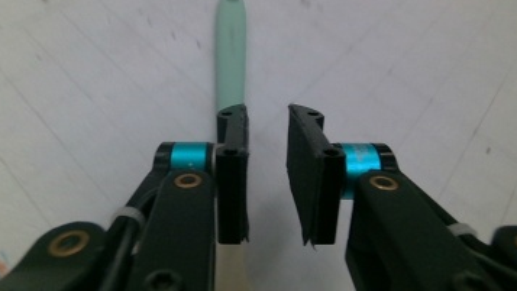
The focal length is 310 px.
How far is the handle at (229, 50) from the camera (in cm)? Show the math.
Real size ≈ 1.5 cm
Edges: (215, 50), (245, 50)
Apparent size = 245 - 215 = 30 px
Depth = focal length * real size / apparent size = 310 * 1.5 / 30 = 15.5 cm
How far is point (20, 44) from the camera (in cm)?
14.8
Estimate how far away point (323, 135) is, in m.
0.08
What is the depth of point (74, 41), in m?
0.15
